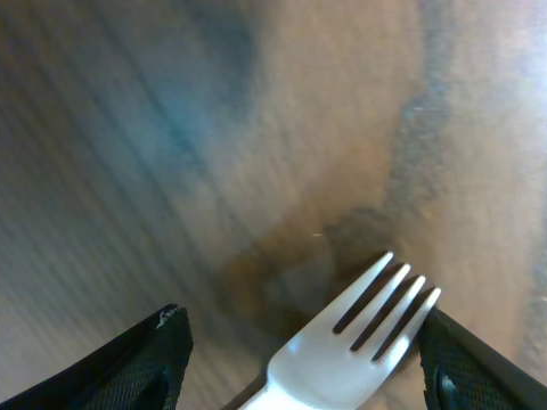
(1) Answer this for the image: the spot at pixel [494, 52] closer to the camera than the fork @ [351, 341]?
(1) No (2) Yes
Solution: 2
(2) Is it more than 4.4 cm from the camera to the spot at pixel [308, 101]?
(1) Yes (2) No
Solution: 1
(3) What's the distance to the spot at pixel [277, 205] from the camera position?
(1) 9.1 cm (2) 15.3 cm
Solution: 1
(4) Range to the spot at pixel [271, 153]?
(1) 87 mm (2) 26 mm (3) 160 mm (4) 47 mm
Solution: 1
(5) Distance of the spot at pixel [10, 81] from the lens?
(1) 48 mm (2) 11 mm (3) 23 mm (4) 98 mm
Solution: 4
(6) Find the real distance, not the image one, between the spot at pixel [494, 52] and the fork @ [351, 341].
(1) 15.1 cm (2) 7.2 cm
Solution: 2
